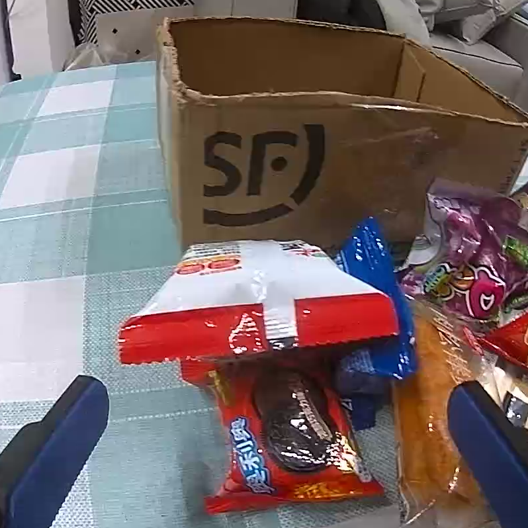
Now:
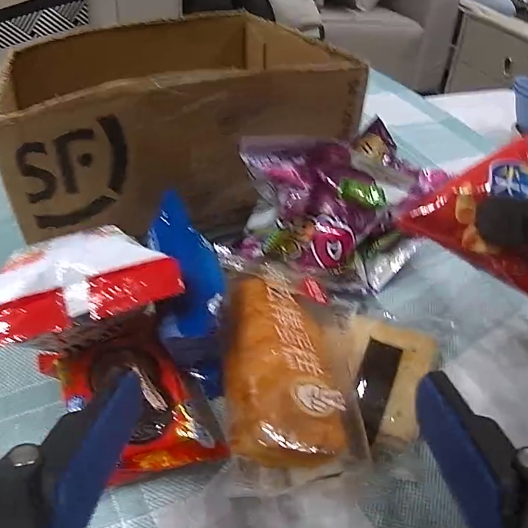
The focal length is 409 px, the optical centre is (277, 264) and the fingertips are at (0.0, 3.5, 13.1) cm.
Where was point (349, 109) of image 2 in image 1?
[515, 165]
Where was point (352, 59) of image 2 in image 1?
[524, 116]
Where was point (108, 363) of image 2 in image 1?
[273, 384]
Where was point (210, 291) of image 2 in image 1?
[406, 331]
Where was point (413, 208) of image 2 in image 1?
out of view
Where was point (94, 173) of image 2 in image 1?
[282, 179]
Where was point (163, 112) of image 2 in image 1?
[367, 134]
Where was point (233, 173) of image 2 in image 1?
[404, 206]
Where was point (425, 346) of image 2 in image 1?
out of view
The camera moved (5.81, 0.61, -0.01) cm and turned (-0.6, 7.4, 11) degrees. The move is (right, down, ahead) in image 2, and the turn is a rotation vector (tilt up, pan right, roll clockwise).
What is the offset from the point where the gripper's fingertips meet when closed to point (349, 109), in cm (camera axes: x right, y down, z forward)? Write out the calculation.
Same point in image 1: (515, 165)
Lens distortion: too large to triangulate
Depth by eye: about 22.9 cm
Right of the camera: about 4.3 cm
Down from the camera: about -9.2 cm
Offset = (right, down, depth) - fingertips = (4.3, -9.2, 22.9) - (0.0, 3.5, 13.1) = (4.3, -12.7, 9.8) cm
Between the fingers? no
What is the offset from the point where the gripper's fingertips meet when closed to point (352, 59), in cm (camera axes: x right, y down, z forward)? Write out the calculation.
Same point in image 1: (524, 116)
Lens distortion: too large to triangulate
Depth by eye: about 21.8 cm
Right of the camera: about 4.5 cm
Down from the camera: about -12.2 cm
Offset = (right, down, depth) - fingertips = (4.5, -12.2, 21.8) - (0.0, 3.5, 13.1) = (4.5, -15.7, 8.7) cm
Between the fingers? no
